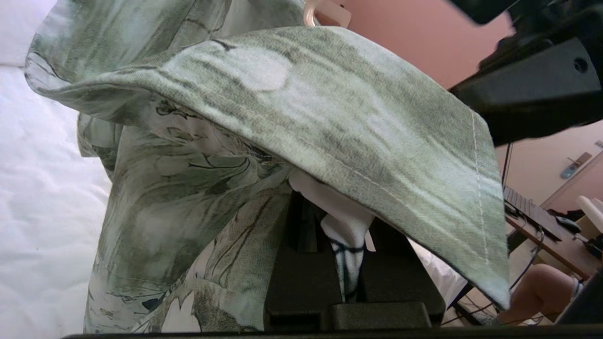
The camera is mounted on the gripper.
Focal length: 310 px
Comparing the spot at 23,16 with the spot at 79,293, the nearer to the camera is the spot at 79,293.
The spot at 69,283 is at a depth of 0.37 m.
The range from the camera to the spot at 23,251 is 0.37 m.
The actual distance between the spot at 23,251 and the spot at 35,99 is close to 0.43 m.
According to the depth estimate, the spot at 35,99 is 0.63 m from the camera.
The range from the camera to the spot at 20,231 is 0.39 m.
